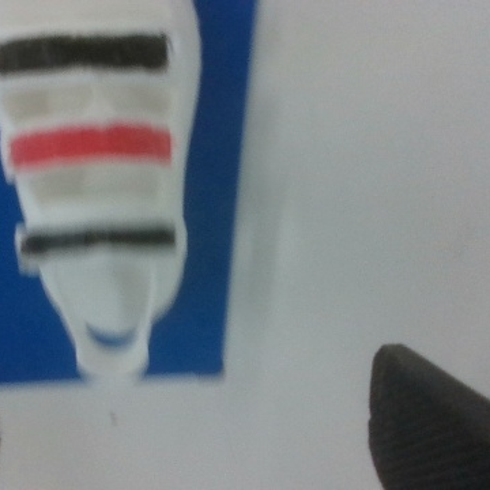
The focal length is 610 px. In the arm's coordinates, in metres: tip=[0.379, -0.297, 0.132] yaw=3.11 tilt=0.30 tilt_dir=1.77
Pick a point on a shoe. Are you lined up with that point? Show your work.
Shoe: at (91, 177)
Going straight down, the gripper lands at: (165, 197)
Gap right in the picture ≈ -0.020 m
Gap up in the picture ≈ 0.008 m
Picture right, in the arm's axes = (cos(yaw), sin(yaw)) = (cos(3.11), sin(3.11)) = (-1.000, 0.032)
Picture up, in the arm's axes = (-sin(yaw), cos(yaw)) = (-0.032, -1.000)
Move = gap right × picture right + gap up × picture up = -0.020 × (-1.000, 0.032) + 0.008 × (-0.032, -1.000) = (0.020, -0.009) m
New position = tip + move = (0.379, -0.297) + (0.020, -0.009) = (0.399, -0.306) m
Distance to move = √(0.020² + (-0.009)²) = 0.022 m
Lined up (within 0.02 m)? 0.022 ≥ 0.02, so no
